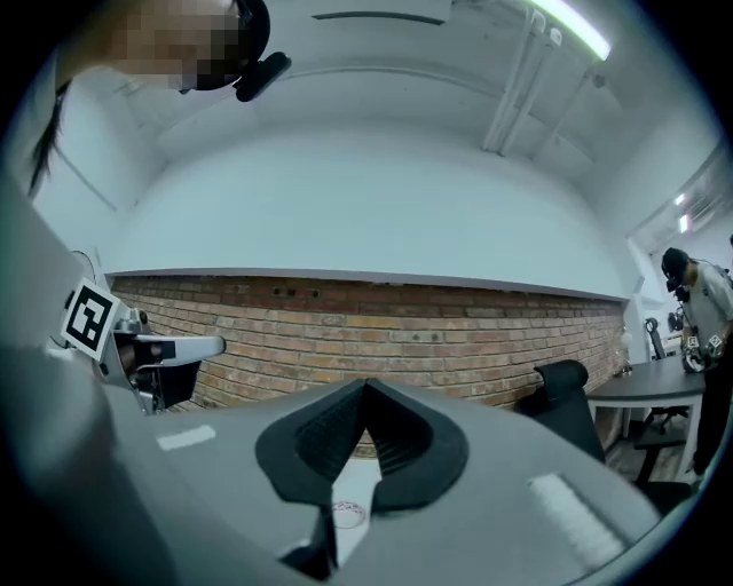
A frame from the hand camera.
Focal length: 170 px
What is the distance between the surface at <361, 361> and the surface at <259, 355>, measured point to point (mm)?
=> 454 millimetres
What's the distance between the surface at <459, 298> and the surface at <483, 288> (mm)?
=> 169 millimetres
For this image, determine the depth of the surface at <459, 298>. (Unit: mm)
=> 786 millimetres
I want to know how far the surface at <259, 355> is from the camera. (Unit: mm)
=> 674 millimetres
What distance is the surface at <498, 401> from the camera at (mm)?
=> 611 millimetres
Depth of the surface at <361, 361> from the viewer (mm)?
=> 683 millimetres
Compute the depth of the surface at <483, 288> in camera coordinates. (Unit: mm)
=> 809 millimetres
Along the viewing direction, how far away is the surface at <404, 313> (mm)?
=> 757 millimetres
